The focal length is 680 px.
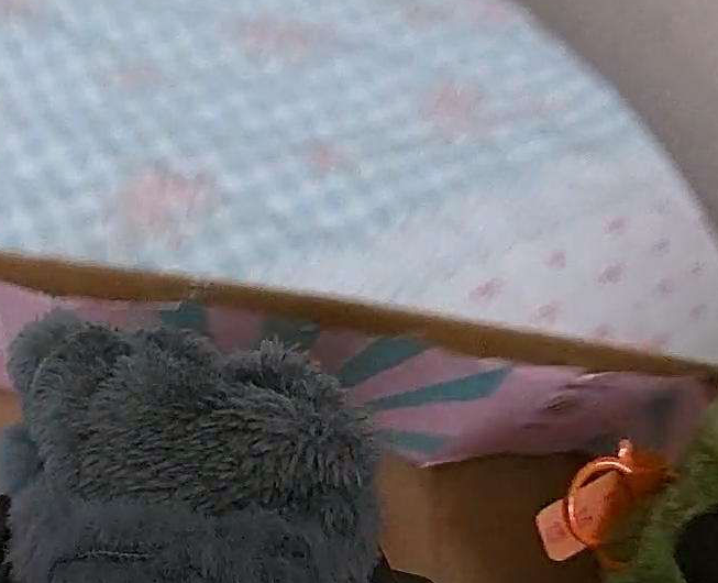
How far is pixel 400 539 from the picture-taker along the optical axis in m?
0.266

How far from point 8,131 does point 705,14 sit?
54.8 cm

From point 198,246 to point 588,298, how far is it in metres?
0.210

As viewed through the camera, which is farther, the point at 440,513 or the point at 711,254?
the point at 711,254

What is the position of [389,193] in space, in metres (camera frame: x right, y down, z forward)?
(0.017, -0.051, 0.356)

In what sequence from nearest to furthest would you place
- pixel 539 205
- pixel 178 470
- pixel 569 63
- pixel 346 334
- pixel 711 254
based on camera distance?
1. pixel 178 470
2. pixel 346 334
3. pixel 539 205
4. pixel 711 254
5. pixel 569 63

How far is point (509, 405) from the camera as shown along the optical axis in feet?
0.780

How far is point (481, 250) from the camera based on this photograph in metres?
0.355

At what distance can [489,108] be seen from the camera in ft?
1.359

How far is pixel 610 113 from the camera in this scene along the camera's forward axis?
17.82 inches

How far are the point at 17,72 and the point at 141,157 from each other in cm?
8.8

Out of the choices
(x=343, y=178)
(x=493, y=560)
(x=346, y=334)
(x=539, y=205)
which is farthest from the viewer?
(x=539, y=205)

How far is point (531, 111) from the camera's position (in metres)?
0.426

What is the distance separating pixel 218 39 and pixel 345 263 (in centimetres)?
15.7

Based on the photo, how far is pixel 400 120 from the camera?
38.4 centimetres

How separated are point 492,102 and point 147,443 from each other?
37.7 centimetres

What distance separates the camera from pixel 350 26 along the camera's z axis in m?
0.407

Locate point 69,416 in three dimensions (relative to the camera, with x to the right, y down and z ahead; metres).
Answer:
(-0.041, 0.018, 0.089)

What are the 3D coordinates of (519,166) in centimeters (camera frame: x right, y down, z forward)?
(9.8, -7.4, 39.6)

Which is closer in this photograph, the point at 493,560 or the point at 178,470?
the point at 178,470

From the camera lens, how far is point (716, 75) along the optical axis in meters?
0.517

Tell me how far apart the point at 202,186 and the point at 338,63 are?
0.410 ft

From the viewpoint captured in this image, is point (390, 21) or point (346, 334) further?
point (390, 21)
